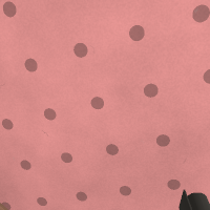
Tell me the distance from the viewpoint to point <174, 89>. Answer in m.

0.138 metres.

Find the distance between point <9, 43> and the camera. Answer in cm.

14.4 centimetres.

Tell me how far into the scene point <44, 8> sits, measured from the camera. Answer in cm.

13.6 centimetres.

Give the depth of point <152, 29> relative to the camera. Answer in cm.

13.2 centimetres.

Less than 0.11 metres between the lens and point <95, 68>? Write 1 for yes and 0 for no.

0

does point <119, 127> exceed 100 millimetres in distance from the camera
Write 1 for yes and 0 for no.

1

